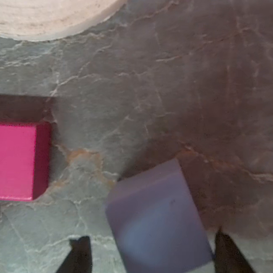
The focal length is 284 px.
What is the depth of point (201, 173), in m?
0.125
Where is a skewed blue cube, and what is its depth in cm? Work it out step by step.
Pixel: (158, 224)
Edge pixels: (115, 241), (196, 209)
Span in the image = sqrt((196 - 115)**2 + (241 - 209)**2) = 87 px
Physical span ~ 3.0 cm
Distance = focal length * physical span / span in the image = 284 * 3.0 / 87 = 9.8 cm
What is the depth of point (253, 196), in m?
0.124
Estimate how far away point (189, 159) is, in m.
0.126
